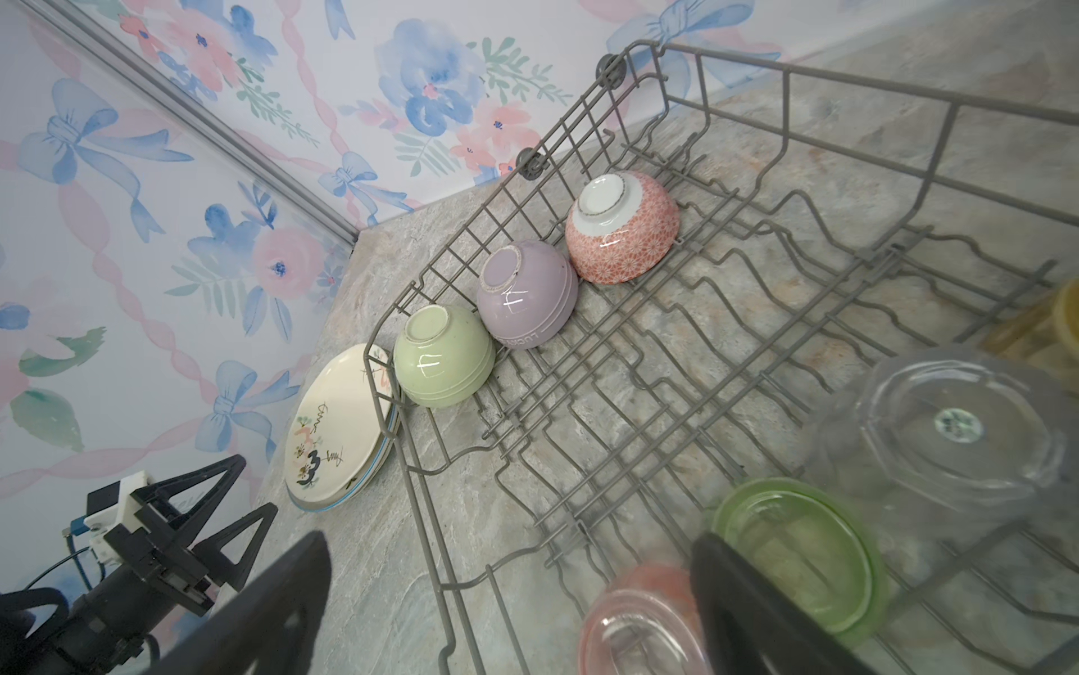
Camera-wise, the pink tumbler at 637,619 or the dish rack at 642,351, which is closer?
pink tumbler

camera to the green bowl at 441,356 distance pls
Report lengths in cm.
37.7

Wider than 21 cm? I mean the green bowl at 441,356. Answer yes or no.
No

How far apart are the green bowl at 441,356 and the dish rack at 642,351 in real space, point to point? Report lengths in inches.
7.6

